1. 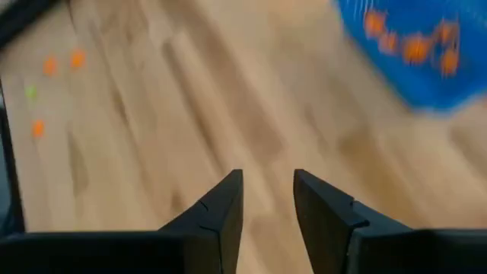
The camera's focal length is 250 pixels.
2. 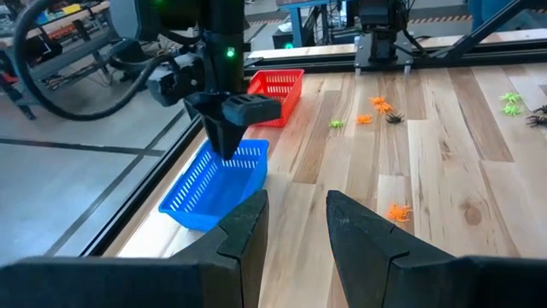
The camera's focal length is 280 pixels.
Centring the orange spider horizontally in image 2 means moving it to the left.
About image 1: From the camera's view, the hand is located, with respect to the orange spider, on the left.
